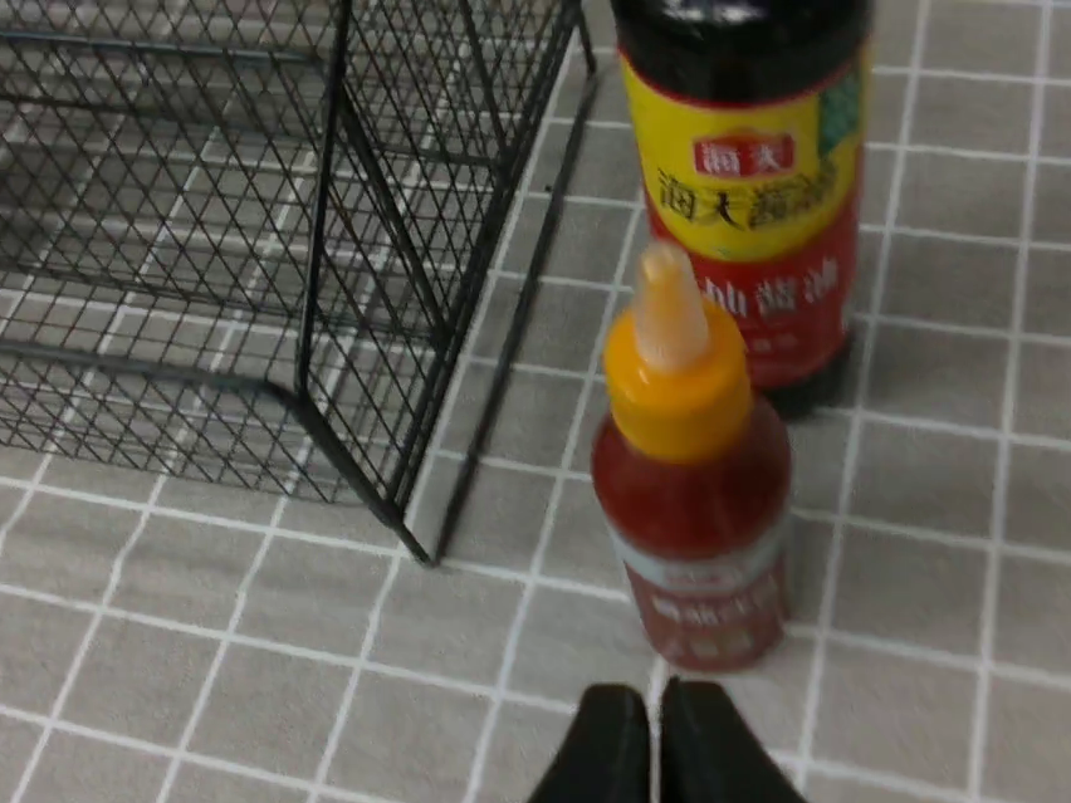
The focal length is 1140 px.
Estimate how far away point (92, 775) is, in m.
0.380
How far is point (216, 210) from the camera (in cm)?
49.5
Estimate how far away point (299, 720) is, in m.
0.375
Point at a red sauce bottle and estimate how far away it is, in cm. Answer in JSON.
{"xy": [693, 444], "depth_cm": 25.0}
